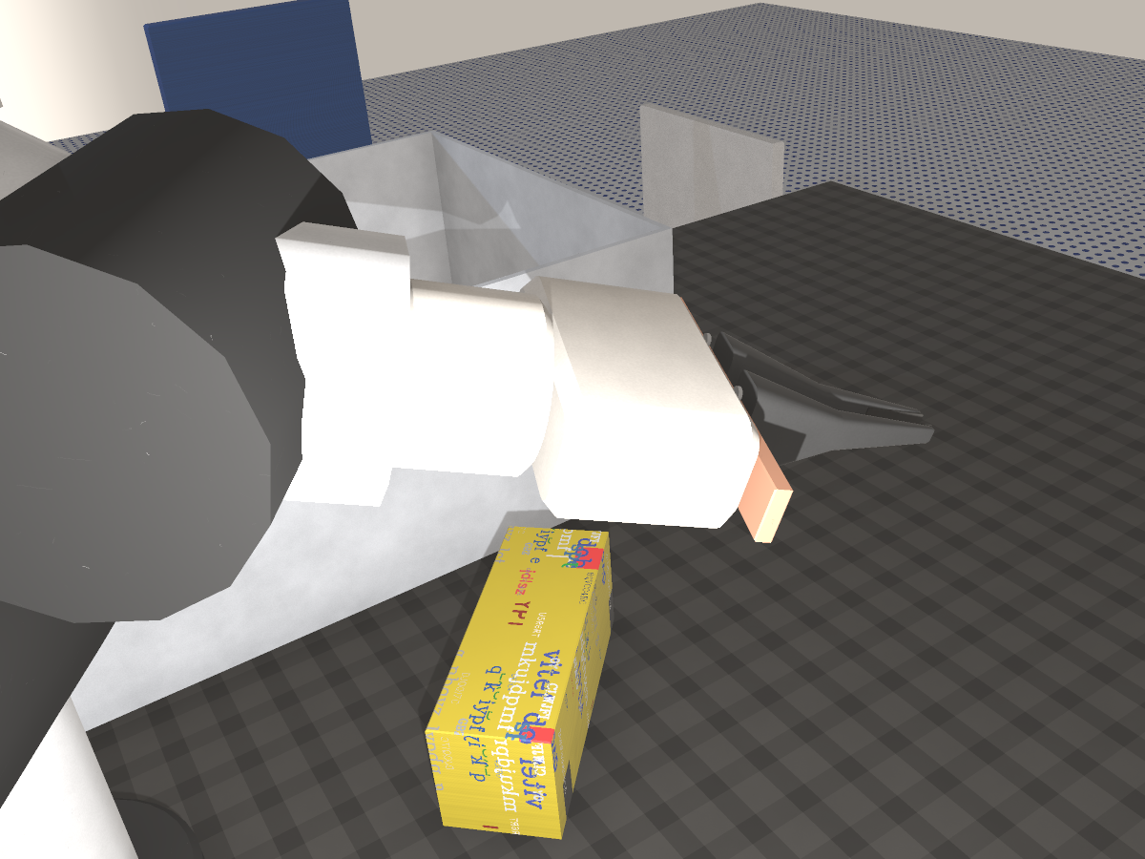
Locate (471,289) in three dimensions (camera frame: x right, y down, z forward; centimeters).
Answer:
(-3.1, -4.2, 32.5)

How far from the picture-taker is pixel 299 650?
757mm

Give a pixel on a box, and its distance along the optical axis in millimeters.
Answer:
(524, 684), 603 millimeters

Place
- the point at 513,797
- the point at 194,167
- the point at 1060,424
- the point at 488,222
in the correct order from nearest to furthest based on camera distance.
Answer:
1. the point at 194,167
2. the point at 513,797
3. the point at 1060,424
4. the point at 488,222

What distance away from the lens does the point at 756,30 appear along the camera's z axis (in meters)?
5.713

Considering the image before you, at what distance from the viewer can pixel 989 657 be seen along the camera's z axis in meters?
0.704

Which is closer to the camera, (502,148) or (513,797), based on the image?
(513,797)

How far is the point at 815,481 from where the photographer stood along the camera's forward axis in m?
0.894

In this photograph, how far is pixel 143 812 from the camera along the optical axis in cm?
59.7

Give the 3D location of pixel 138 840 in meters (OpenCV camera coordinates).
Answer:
(-0.235, 0.223, 0.581)

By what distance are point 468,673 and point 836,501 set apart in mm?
381

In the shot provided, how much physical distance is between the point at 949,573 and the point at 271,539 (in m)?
0.483

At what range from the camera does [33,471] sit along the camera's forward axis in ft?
0.863

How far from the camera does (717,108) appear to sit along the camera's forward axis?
4378 millimetres

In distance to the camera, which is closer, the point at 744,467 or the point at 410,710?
the point at 744,467

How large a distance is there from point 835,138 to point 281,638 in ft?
11.649

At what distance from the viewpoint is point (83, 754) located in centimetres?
50.3

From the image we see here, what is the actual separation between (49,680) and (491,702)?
0.230 meters
